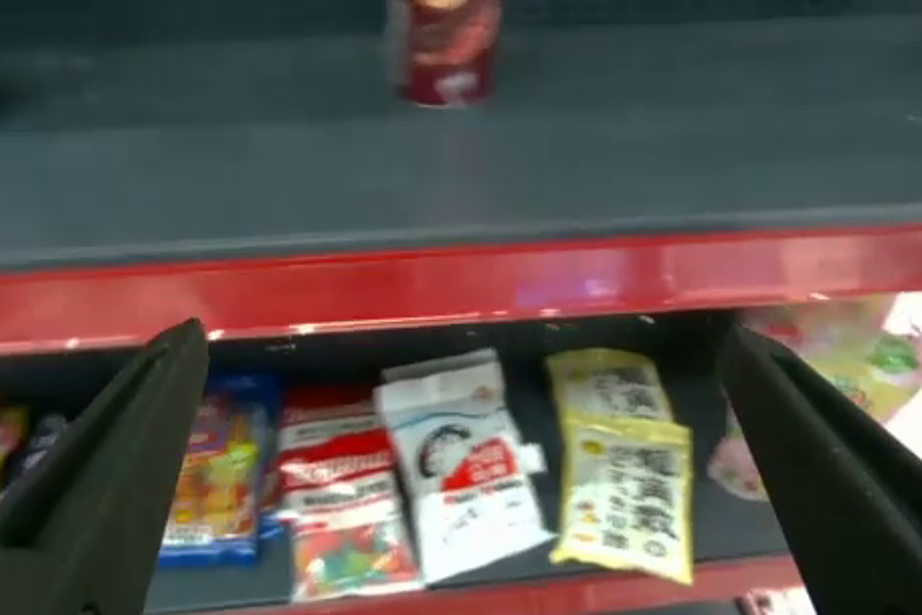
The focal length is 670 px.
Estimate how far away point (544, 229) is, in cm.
34.2
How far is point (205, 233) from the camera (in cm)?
34.2
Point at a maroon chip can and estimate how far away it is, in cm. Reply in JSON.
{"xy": [443, 31], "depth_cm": 40.6}
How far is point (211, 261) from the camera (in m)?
0.333
